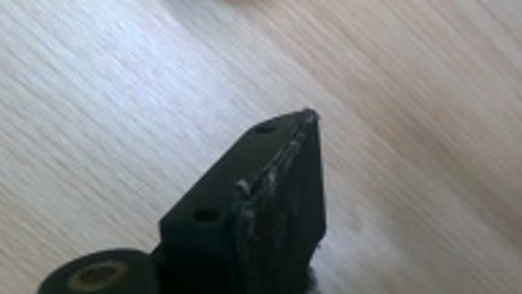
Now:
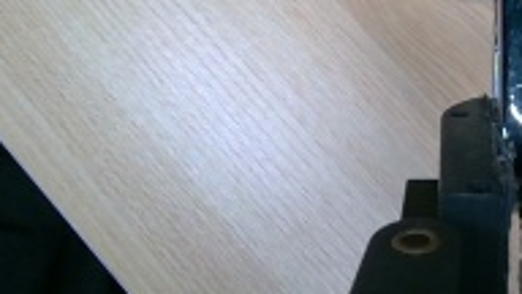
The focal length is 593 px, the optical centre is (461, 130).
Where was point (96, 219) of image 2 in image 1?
out of view
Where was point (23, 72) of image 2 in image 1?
out of view
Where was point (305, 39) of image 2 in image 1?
out of view
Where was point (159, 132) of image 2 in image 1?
out of view
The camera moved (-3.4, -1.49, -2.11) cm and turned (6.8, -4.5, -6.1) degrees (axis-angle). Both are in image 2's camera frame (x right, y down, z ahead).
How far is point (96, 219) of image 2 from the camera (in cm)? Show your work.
In image 1: out of view, so can't triangulate
Depth by eye: about 15.4 cm
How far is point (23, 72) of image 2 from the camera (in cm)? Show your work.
In image 1: out of view, so can't triangulate
Depth by eye: about 15.8 cm
